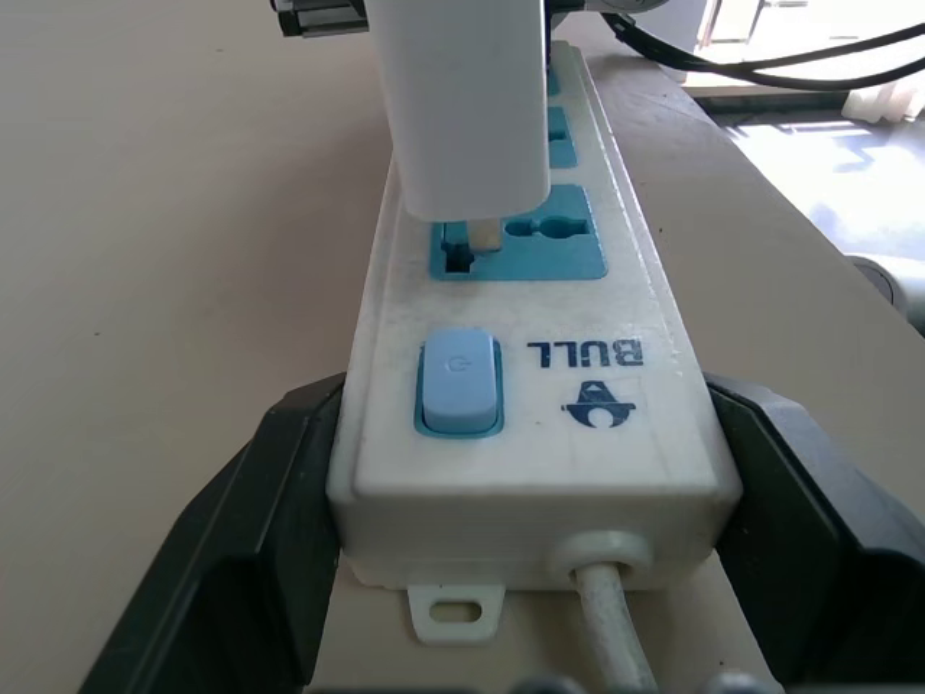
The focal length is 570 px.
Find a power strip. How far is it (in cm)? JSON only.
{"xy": [577, 391], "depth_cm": 8.8}
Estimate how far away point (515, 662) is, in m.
0.094
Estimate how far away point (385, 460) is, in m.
0.079
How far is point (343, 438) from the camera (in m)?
0.083
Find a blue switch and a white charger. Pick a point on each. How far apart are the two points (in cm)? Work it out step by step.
Blue switch: pixel (458, 379), depth ~ 8.5 cm
White charger: pixel (463, 101), depth ~ 7.5 cm
Difference in the image plane ~ 3.7 cm
Depth difference = 8.5 - 7.5 = 1.0 cm
Total distance = sqrt(difference in the image plane**2 + depth difference**2) = sqrt(3.7**2 + 1.0**2) = 3.8 cm
